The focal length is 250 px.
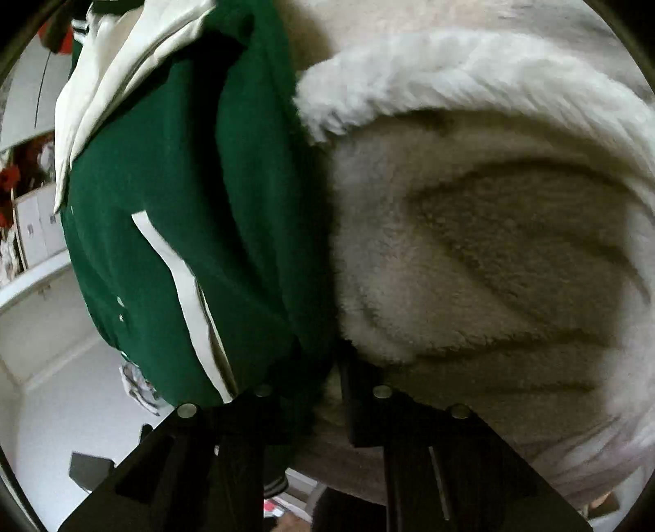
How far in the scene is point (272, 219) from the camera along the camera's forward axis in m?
0.08

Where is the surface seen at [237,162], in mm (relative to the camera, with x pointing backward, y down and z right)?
(-69, -36, -28)

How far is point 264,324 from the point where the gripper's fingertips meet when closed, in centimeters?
4.0

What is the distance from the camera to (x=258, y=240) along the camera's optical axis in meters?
0.08

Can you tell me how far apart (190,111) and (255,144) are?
0.101 ft

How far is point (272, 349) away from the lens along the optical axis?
0.366 feet

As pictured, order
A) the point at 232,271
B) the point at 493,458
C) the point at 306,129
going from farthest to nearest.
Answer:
the point at 232,271 > the point at 306,129 > the point at 493,458

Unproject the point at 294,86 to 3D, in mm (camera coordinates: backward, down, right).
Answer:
(-57, -56, -10)

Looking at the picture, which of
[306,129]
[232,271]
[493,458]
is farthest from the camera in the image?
[232,271]

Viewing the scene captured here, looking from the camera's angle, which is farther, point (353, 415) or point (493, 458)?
point (353, 415)

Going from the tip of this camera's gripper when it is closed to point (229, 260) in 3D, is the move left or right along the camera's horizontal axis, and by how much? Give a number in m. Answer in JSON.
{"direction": "left", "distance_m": 0.039}

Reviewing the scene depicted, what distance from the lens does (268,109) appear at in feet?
0.19

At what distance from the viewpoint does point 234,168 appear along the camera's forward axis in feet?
0.23

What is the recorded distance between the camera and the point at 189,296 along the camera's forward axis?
0.372 ft

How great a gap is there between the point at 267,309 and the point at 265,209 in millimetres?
43

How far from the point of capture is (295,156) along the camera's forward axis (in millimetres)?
68

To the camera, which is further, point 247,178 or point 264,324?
point 264,324

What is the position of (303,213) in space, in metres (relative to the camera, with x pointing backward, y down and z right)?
(-0.076, -0.020, -0.008)

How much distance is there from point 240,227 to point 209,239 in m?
0.01

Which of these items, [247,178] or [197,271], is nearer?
[247,178]

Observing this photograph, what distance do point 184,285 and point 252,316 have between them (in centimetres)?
4.2

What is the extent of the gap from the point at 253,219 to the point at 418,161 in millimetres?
54

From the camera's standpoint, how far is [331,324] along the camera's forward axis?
102 millimetres

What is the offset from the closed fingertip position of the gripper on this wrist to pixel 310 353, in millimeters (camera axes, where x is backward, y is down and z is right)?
(26, -4, -9)

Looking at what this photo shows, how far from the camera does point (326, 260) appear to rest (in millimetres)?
90

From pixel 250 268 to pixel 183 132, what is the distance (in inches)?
2.26
